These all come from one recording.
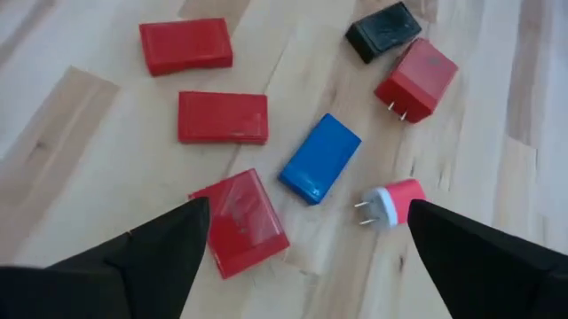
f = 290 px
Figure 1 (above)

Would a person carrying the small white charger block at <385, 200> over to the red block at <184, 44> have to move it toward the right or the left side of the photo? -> left
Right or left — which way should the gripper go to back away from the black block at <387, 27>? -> left
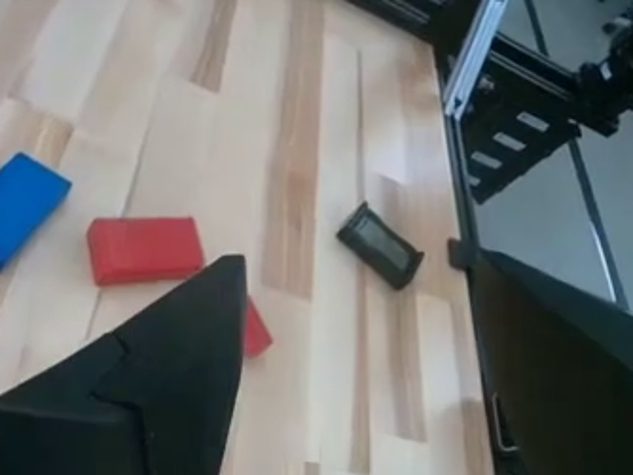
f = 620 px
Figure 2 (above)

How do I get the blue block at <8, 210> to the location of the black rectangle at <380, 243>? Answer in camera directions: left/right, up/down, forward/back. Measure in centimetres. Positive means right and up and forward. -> 20.8, -3.2, 13.1
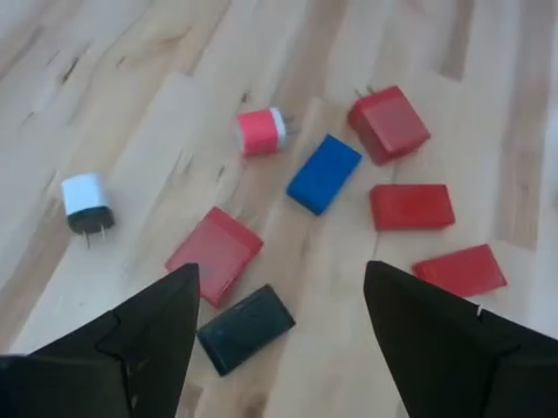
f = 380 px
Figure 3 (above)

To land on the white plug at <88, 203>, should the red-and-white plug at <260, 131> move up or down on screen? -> down
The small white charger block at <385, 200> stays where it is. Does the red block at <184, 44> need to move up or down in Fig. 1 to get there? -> down
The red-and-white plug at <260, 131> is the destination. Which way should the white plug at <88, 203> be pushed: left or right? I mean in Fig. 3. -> right
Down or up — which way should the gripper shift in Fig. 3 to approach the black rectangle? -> down
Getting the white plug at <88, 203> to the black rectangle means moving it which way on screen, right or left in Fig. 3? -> right
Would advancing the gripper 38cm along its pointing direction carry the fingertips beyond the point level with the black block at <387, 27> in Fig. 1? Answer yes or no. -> Yes
